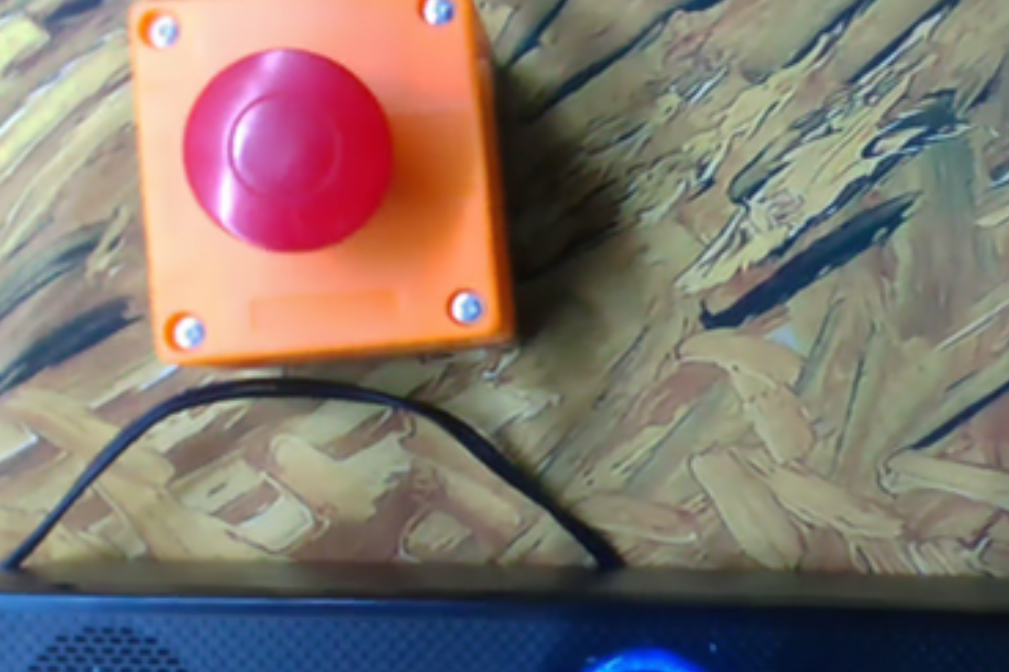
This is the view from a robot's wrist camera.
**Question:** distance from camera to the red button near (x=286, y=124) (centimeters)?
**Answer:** 23.8 cm

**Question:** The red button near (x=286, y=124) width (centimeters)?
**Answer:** 3.9 cm

